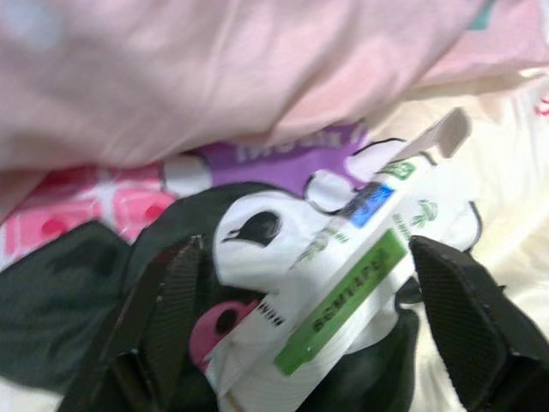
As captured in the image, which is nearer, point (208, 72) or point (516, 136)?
point (208, 72)

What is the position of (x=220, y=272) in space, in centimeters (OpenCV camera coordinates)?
(-2.2, 2.9, 14.2)

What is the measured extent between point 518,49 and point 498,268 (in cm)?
13.6

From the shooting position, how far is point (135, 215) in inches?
5.68

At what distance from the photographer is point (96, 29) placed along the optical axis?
0.317 ft

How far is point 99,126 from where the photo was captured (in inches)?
4.47

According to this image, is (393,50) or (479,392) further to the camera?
(393,50)

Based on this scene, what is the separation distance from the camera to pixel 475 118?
0.687ft

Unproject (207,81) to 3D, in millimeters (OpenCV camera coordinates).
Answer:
(-23, -40, 118)

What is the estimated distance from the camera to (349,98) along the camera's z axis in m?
0.151

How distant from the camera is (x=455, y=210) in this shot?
6.51 inches

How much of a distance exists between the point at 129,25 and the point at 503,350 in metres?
0.120

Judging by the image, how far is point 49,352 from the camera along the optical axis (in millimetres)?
121

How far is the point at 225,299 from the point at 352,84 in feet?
0.341

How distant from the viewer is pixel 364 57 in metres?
0.150

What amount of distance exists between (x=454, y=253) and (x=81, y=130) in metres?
0.117

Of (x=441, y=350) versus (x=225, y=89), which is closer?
(x=441, y=350)

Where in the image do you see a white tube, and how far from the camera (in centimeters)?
(343, 300), 13.3 centimeters
